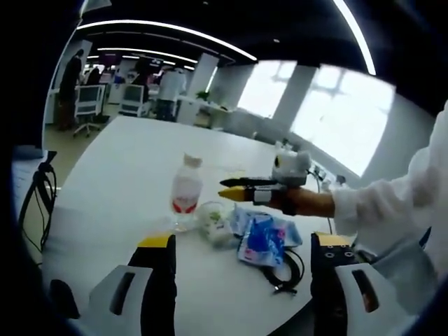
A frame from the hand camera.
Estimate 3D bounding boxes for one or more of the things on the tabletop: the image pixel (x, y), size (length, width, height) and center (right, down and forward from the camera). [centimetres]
- blue plastic packet: [262, 243], [13.9, 10.4, 4.3], [9.4, 17.8, 32.2] cm

